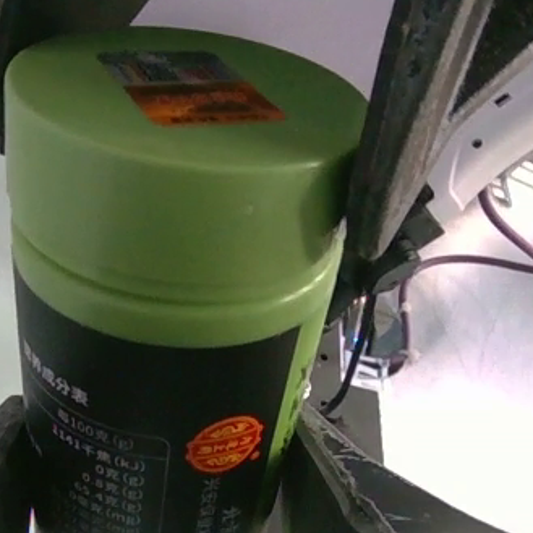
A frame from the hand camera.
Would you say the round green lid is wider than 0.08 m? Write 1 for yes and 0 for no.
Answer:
0
